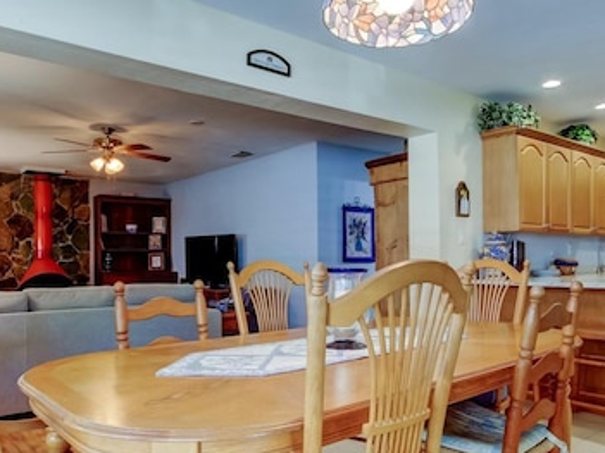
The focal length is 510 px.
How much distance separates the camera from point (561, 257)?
5.16 meters

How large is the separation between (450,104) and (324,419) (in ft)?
11.7

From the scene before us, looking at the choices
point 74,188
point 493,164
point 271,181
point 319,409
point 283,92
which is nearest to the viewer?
point 319,409

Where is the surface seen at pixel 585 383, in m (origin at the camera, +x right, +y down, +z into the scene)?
(1.98, 1.10, 3.46)

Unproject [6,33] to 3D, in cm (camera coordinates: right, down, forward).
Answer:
(-126, -82, 222)

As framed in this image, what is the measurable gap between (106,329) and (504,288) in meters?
2.81

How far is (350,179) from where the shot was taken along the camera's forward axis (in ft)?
20.3

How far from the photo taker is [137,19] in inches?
100

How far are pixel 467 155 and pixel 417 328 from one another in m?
3.43

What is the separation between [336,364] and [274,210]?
5004 mm

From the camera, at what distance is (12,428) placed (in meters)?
2.17

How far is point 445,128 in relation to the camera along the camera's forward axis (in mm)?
4085

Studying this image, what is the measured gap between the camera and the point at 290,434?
3.38ft

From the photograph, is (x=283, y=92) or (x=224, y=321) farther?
(x=224, y=321)

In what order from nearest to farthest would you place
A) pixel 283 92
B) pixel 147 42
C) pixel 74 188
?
pixel 147 42
pixel 283 92
pixel 74 188

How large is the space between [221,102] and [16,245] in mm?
5064

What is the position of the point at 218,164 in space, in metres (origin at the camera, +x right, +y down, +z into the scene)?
(-1.20, -0.87, 7.28)

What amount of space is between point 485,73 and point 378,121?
36.0 inches

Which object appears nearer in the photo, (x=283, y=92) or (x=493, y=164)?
(x=283, y=92)

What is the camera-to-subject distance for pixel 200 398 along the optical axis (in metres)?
1.20

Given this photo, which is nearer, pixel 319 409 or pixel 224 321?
pixel 319 409

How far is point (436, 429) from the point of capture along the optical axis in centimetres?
123

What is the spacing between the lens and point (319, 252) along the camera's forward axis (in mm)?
5850
